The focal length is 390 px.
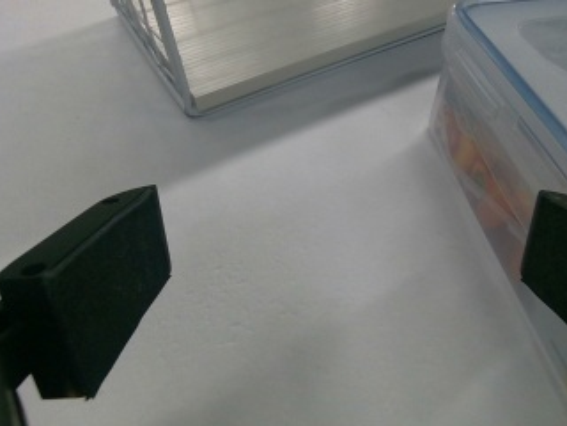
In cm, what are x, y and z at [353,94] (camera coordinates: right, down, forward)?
(4.4, -7.3, 23.6)

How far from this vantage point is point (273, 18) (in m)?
0.272

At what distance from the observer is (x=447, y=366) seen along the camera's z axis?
135 mm

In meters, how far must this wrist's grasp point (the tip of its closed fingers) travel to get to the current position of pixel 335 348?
0.058

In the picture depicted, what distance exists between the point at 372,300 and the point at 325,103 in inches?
5.11

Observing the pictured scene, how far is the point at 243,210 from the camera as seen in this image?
186 millimetres

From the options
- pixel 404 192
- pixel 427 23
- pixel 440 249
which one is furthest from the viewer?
pixel 427 23

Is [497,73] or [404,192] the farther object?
[404,192]

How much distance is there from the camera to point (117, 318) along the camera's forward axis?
7.8 centimetres

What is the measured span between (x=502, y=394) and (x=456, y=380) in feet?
0.052

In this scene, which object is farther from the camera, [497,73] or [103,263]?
[497,73]

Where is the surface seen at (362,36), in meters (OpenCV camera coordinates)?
(0.053, -0.117, 0.251)

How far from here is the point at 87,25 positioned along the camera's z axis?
0.305m

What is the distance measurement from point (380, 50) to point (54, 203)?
21.9cm

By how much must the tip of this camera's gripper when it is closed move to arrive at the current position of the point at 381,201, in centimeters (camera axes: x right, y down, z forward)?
(2.8, -0.8, 7.4)

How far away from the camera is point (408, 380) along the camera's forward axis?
0.436 feet

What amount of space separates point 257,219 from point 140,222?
0.321 ft

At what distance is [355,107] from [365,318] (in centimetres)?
13.3

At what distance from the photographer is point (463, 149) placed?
17.7cm

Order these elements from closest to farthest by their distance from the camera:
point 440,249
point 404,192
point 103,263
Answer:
point 103,263 → point 440,249 → point 404,192

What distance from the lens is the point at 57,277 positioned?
0.065m

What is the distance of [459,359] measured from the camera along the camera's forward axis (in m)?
0.136

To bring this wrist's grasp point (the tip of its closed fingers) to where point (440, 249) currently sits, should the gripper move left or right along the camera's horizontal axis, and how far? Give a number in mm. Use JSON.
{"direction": "right", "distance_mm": 49}

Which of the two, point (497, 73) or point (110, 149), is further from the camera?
point (110, 149)

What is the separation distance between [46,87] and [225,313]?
0.662ft

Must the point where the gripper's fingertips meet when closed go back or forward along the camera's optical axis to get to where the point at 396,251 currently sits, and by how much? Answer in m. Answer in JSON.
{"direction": "forward", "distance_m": 0.056}

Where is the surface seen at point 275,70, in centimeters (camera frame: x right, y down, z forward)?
(-0.4, -8.6, 23.2)
